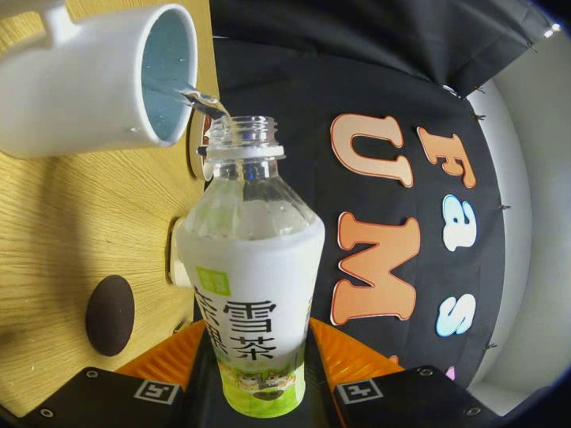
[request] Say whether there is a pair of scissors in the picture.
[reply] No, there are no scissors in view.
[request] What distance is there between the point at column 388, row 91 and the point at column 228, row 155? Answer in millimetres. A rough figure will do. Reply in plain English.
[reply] The vector from the point at column 388, row 91 to the point at column 228, row 155 has a length of 1094 millimeters.
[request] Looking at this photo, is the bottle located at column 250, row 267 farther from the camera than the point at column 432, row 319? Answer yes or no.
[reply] No.
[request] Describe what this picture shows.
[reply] A gripper with orange and black fingers holds an open plastic bottle beside a white mug, with liquid streaming between them, near a wooden surface and a black backdrop with large letters.
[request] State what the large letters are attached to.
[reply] A black backdrop
